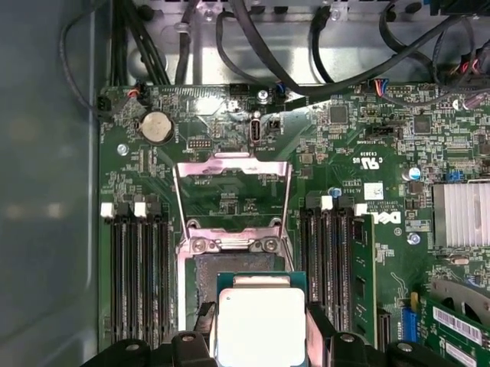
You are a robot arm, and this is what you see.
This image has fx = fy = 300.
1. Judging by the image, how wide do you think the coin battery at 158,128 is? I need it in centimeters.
My estimate is 2.4 cm.
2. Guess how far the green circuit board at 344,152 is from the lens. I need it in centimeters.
That's 20.7 cm.
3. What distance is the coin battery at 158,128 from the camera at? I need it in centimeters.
20.0 cm.
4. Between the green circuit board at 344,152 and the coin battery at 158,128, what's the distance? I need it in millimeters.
Just about 126 mm.
